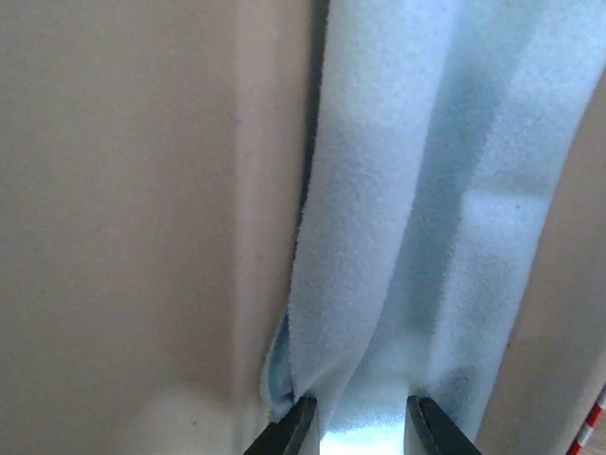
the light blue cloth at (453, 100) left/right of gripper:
right
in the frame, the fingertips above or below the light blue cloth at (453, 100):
below
